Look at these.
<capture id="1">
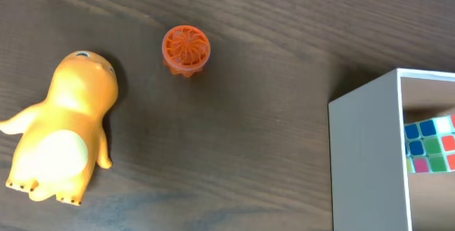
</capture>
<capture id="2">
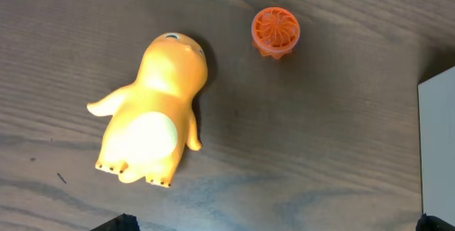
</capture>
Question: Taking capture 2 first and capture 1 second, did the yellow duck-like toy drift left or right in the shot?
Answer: left

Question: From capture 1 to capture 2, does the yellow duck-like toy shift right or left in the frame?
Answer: right

